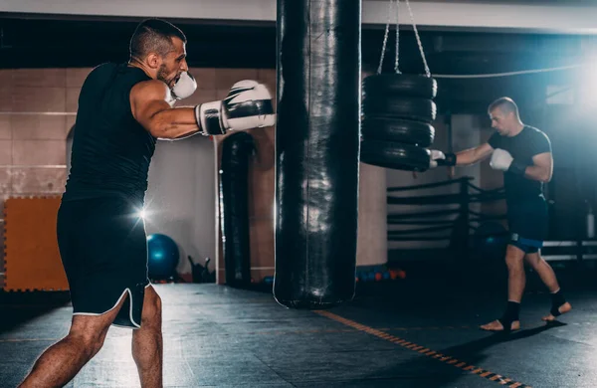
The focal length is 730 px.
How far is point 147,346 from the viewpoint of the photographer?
2688mm

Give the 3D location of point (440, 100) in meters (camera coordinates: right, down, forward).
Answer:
(2.40, -1.57, 12.27)

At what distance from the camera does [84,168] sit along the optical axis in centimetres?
255

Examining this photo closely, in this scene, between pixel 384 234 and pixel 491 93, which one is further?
pixel 491 93

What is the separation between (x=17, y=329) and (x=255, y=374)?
2.61 metres

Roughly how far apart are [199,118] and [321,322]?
11.0ft

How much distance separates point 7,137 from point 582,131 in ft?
30.3

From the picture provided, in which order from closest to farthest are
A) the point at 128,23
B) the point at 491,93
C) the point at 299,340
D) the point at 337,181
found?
the point at 337,181 → the point at 299,340 → the point at 128,23 → the point at 491,93

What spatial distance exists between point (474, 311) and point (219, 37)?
14.5ft

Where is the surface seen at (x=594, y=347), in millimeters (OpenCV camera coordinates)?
(1794, 932, 4395)

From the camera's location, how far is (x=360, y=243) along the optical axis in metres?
9.52

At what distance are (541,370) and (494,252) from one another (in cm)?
801

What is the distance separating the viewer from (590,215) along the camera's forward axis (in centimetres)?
1170

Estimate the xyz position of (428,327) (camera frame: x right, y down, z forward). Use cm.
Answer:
(94, 97, 525)

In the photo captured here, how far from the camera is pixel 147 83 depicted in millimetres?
2500

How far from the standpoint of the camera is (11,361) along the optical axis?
13.3ft

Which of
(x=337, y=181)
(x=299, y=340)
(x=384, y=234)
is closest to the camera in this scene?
(x=337, y=181)

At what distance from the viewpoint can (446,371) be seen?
3707 mm

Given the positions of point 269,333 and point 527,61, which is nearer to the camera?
point 269,333

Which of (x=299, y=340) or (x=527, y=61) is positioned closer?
(x=299, y=340)

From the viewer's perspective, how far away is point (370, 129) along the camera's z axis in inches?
177

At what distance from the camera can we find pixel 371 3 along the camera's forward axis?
716cm

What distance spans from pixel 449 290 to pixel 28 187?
16.9 feet
